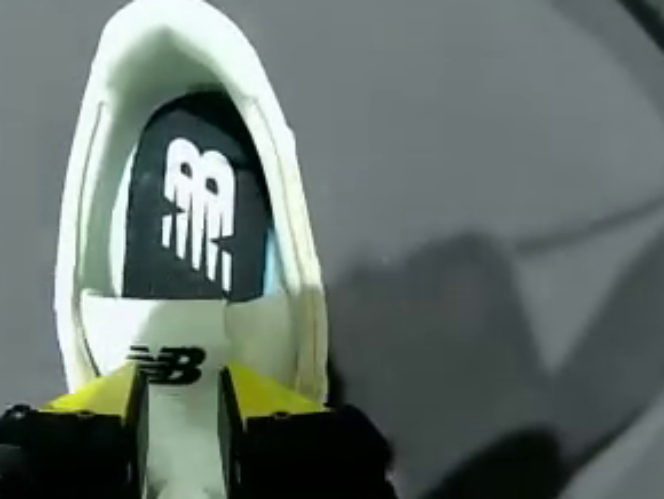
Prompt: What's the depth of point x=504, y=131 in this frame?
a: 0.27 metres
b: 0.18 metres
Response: a

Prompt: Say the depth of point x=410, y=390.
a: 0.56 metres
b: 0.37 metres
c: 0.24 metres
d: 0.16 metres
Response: c

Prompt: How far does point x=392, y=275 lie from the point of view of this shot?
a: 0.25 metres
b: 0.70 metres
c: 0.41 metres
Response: a

